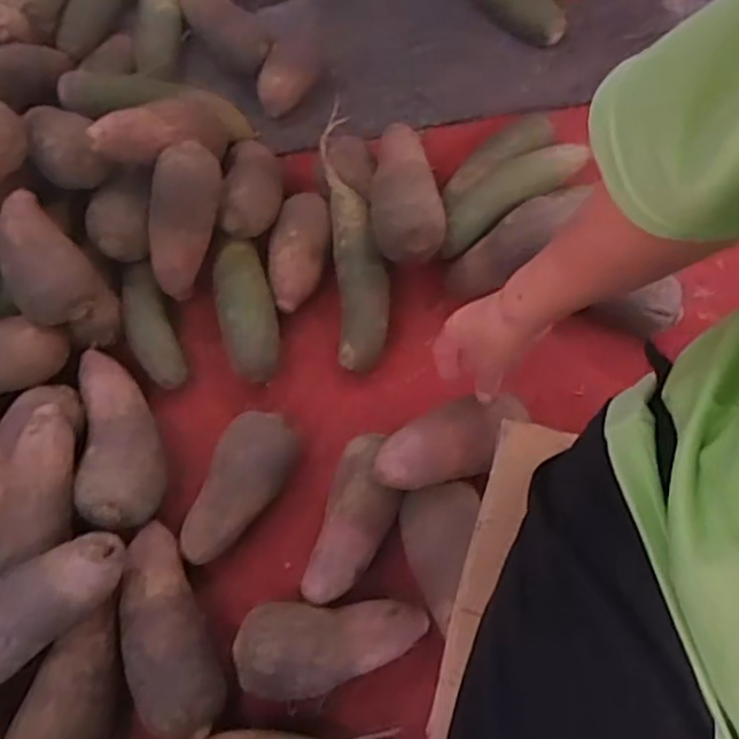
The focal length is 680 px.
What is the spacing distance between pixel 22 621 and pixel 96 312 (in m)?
0.30

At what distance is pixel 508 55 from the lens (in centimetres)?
89.6

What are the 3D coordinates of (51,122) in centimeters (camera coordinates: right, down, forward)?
(-31.7, -24.6, 67.6)

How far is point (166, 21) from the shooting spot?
84.7cm

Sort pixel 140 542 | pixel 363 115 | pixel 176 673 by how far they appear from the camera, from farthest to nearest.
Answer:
1. pixel 363 115
2. pixel 140 542
3. pixel 176 673

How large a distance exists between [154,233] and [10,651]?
1.260ft

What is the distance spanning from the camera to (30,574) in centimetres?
55.8

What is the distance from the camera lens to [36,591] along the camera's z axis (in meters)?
0.56

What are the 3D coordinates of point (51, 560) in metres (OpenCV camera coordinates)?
(-0.263, 0.158, 0.562)

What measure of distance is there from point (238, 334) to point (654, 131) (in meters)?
0.50

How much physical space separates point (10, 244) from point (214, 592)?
38.3cm

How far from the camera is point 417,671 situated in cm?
63.2

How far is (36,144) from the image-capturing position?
67.6 cm

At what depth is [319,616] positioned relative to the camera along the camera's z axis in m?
0.59

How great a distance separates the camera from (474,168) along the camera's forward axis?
77.0cm

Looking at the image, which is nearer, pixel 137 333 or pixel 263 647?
pixel 263 647

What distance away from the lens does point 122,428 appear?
2.160ft

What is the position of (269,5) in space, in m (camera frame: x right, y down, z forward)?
(-0.134, -0.488, 0.910)

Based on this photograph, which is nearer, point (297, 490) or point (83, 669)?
point (83, 669)

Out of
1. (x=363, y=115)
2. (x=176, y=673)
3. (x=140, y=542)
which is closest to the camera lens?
(x=176, y=673)

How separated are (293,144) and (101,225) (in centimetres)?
26.6

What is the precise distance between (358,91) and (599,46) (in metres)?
0.34

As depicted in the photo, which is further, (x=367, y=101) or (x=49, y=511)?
(x=367, y=101)
